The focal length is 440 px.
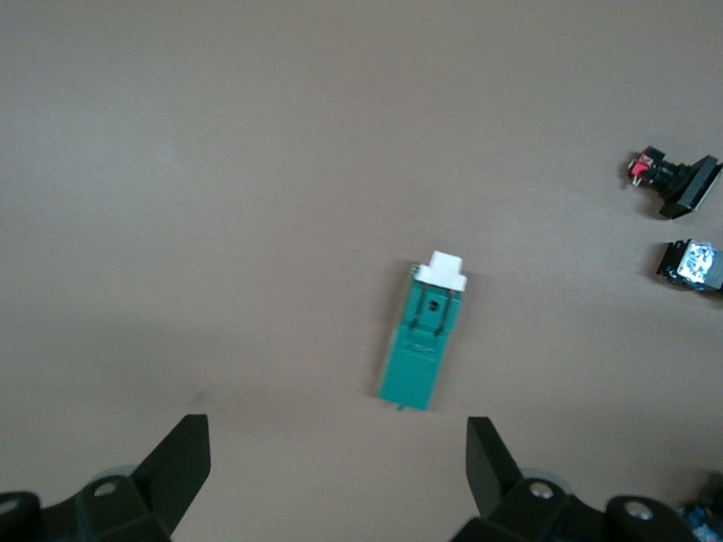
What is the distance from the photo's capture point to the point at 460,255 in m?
0.40

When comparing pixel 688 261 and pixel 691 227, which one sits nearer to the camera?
pixel 688 261

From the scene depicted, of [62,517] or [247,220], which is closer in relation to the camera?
[62,517]

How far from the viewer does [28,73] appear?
40.6 centimetres

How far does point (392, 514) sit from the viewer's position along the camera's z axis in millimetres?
397

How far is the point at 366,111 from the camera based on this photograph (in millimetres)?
402

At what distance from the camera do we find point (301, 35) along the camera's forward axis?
1.325ft

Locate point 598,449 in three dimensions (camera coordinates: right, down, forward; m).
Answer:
(0.213, 0.159, 0.396)

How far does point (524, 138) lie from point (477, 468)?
1.125 feet

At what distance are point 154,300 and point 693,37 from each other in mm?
551

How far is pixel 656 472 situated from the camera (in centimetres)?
39.5

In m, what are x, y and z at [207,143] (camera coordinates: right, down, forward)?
(-0.146, -0.122, 0.404)

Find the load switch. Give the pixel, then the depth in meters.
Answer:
(427,346), 0.367 meters

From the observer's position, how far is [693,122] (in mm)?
398

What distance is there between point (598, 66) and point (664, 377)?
29.3 centimetres

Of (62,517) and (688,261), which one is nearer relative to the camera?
(62,517)

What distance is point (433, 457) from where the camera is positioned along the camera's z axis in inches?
15.64

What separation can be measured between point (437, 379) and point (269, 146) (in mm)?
264
